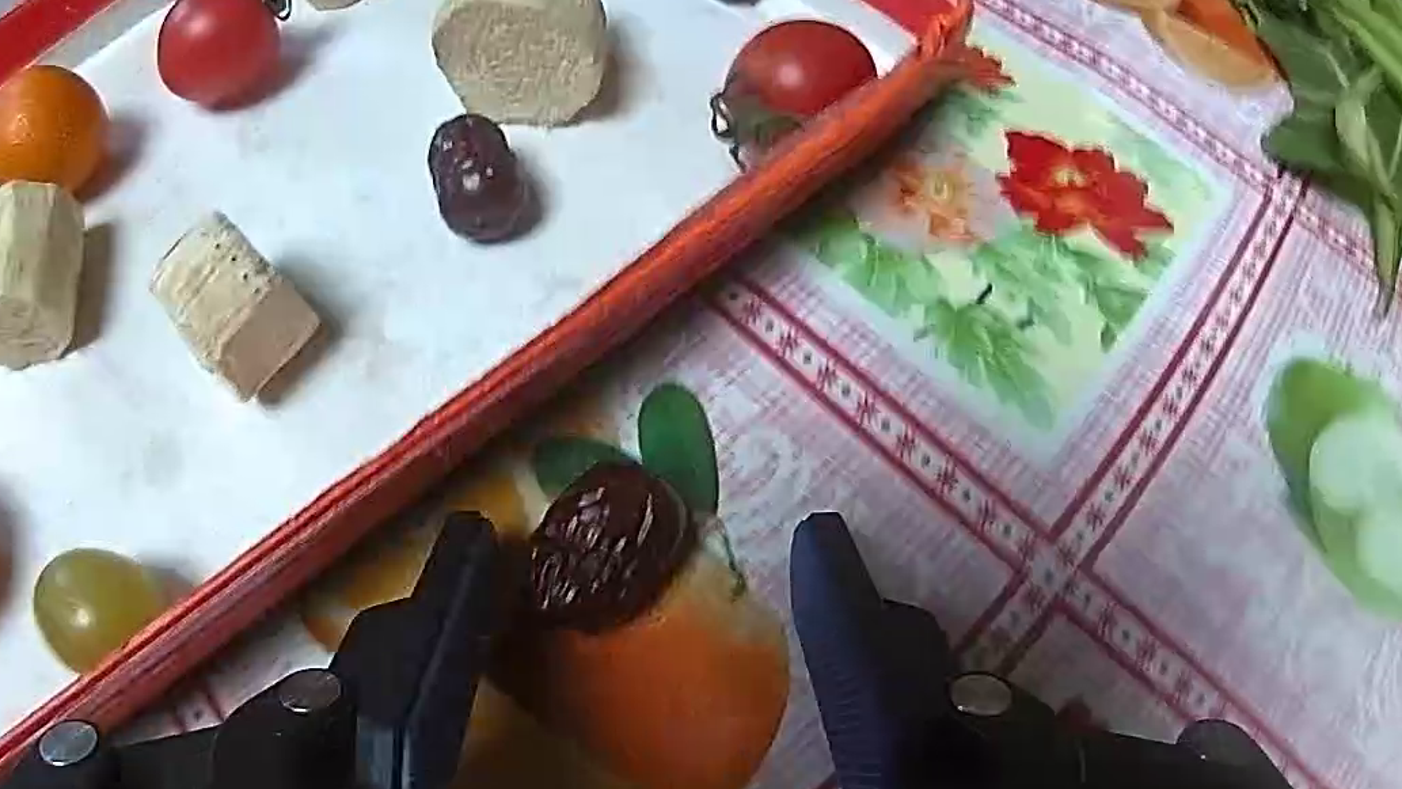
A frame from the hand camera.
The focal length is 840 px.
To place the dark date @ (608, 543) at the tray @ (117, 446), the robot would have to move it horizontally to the left in the image.
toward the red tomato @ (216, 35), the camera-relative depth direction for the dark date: farther
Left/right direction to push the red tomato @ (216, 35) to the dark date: right.
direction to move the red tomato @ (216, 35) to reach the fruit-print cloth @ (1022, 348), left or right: right
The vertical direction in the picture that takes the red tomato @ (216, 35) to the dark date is down.
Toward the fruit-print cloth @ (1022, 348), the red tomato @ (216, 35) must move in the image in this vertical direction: down.
